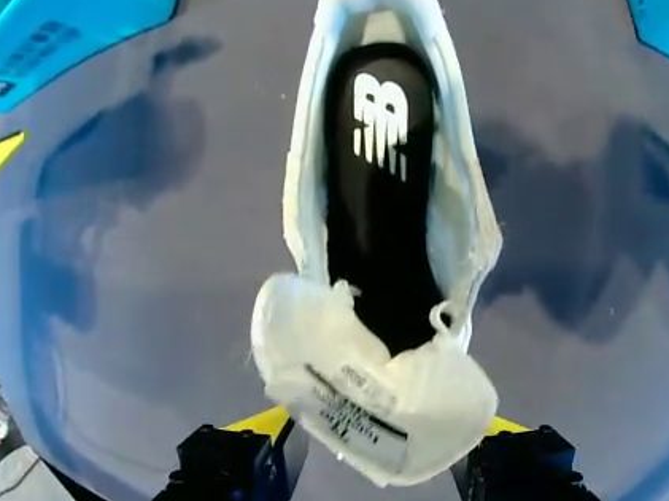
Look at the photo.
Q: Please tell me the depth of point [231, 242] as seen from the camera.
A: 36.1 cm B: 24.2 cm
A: B
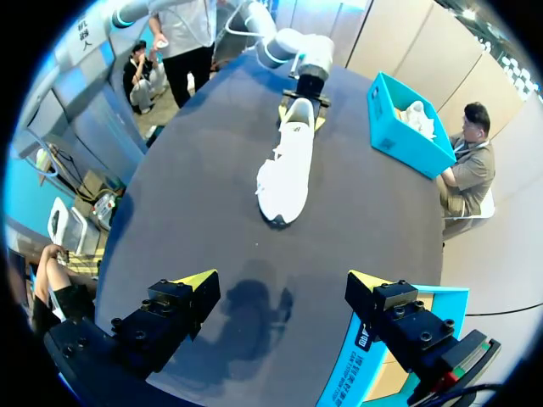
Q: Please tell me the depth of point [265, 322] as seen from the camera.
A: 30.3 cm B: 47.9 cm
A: A
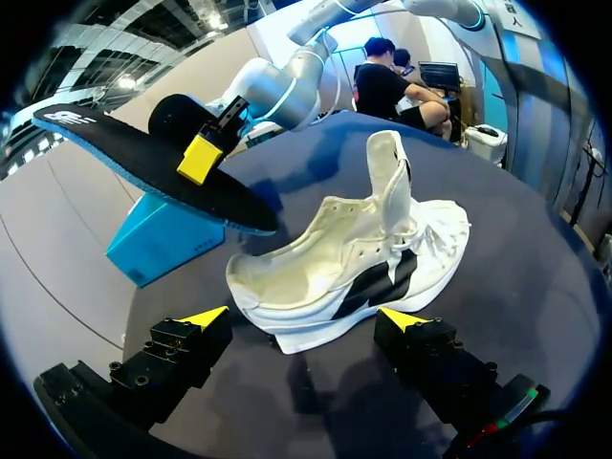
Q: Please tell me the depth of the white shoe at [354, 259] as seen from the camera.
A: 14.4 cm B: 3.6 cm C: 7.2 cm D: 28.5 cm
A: A
